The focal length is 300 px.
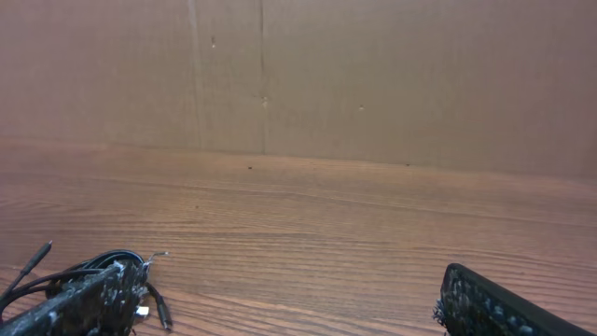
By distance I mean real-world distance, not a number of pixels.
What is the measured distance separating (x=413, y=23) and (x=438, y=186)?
28.6 centimetres

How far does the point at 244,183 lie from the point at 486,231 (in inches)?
14.99

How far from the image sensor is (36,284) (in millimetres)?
305

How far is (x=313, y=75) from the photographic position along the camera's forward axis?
58.0 centimetres

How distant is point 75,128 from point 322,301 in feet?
2.362

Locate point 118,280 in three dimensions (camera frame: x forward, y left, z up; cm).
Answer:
(8.4, 5.0, -3.2)

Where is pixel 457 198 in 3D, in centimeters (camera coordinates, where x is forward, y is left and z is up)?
(49.7, -26.7, -5.2)

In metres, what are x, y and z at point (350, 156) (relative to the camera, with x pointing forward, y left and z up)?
(0.629, -0.113, 0.021)

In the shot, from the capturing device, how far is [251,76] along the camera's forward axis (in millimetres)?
600

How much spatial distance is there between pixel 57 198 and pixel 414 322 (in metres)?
0.552

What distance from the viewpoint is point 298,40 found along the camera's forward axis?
561 millimetres

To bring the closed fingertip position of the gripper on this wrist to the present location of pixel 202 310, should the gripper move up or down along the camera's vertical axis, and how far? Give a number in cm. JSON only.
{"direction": "down", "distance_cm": 10.8}

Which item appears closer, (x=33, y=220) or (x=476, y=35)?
(x=33, y=220)

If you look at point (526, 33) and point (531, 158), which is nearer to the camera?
point (526, 33)

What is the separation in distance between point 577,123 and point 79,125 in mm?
1029

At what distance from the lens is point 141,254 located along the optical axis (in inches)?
14.63

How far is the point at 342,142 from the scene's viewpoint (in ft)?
2.036

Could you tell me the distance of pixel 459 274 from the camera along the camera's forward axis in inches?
3.35

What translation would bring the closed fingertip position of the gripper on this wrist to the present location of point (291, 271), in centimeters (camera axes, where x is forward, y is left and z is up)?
(25.3, 0.5, -8.5)

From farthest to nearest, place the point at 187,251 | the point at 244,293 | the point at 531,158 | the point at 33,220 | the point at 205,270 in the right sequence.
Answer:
the point at 531,158
the point at 33,220
the point at 187,251
the point at 205,270
the point at 244,293

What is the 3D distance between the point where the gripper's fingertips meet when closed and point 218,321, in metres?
0.236

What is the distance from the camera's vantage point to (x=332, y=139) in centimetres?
62.3

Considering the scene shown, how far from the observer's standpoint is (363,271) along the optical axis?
0.349 metres

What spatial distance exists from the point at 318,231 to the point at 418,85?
0.340 m

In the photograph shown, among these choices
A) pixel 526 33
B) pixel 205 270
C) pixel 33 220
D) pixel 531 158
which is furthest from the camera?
pixel 531 158

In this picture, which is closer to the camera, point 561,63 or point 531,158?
point 561,63

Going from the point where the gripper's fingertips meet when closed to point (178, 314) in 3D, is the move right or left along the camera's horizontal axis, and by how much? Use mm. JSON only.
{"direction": "left", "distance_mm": 115}
